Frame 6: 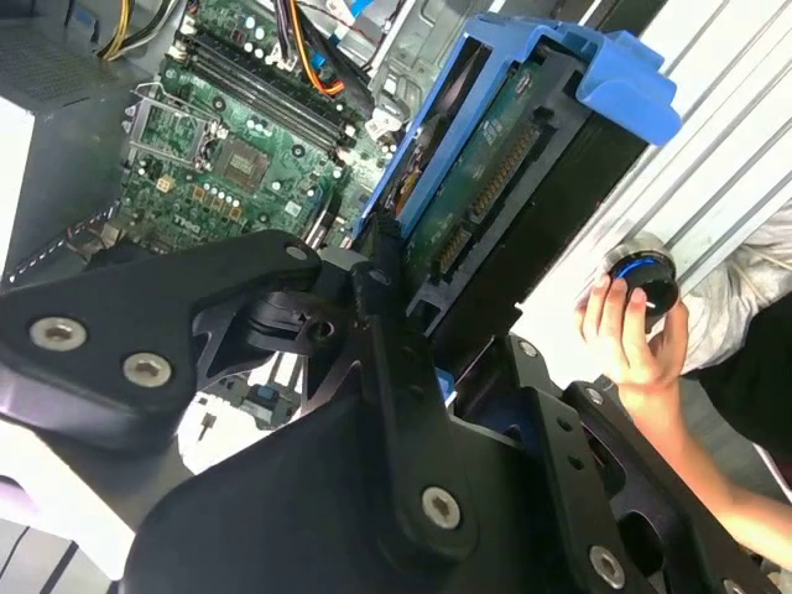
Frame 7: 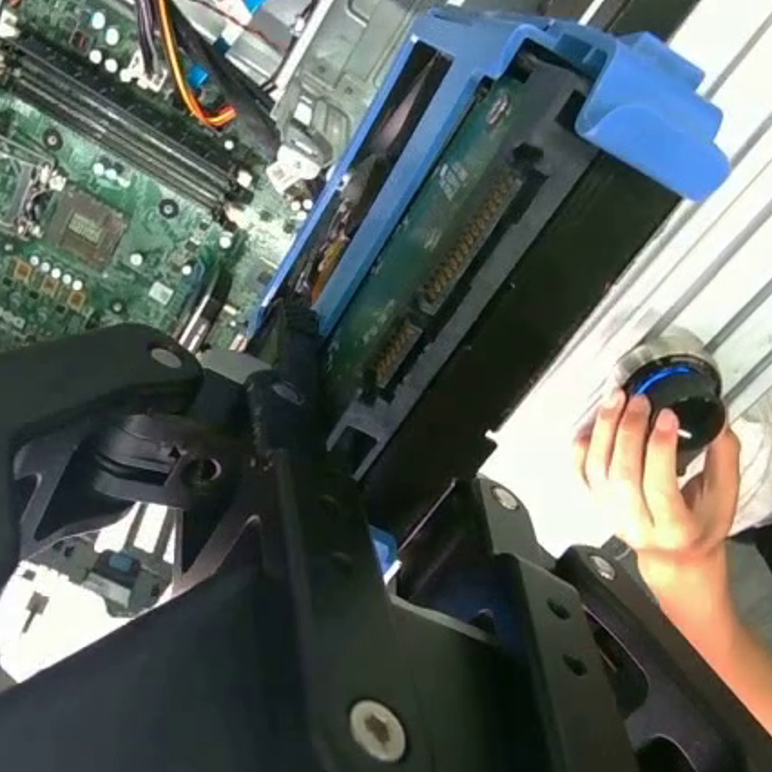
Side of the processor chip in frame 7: left.
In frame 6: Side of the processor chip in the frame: left.
